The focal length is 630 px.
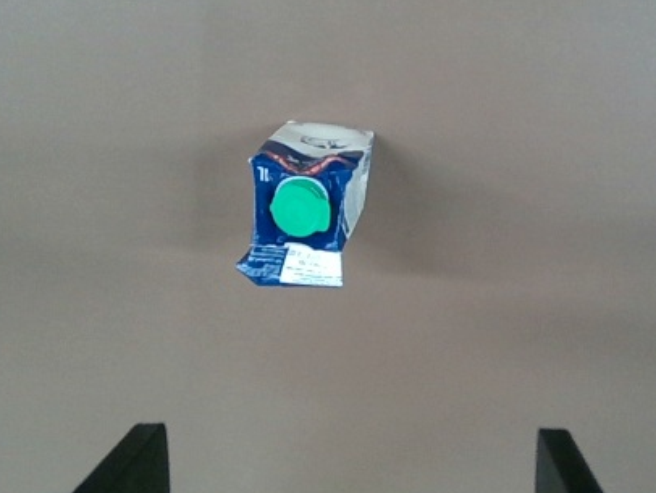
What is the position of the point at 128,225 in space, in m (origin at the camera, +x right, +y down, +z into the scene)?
(-0.177, -0.020, 0.582)

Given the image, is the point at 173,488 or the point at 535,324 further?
the point at 173,488

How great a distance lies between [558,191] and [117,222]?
394 mm

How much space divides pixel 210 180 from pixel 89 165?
0.349ft

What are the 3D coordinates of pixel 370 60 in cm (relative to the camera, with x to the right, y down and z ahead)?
(3.6, -15.6, 51.6)

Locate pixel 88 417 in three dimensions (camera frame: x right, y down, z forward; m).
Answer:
(-0.232, 0.167, 0.648)

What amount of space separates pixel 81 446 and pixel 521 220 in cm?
48.4

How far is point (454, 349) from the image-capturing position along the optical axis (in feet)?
1.93

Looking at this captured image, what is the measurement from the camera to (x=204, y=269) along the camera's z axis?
58.8 centimetres

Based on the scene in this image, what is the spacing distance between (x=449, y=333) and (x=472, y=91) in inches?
8.83

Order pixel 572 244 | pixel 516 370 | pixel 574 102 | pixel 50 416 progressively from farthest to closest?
pixel 50 416, pixel 516 370, pixel 572 244, pixel 574 102

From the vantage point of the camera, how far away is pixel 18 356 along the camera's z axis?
634 millimetres

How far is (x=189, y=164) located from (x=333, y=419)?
0.916 ft

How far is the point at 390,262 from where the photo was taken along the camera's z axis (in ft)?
1.86

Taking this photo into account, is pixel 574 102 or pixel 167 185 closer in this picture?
pixel 574 102

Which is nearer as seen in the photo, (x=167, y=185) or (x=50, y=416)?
(x=167, y=185)

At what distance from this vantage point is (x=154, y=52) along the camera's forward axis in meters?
0.53

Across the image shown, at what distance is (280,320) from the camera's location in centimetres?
59.6

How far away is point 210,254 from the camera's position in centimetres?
58.3

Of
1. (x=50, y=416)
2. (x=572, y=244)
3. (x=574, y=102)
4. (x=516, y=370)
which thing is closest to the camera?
(x=574, y=102)

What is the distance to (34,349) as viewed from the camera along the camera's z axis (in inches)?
24.82

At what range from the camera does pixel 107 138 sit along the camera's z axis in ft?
1.84

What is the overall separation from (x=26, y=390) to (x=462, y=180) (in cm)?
46.4
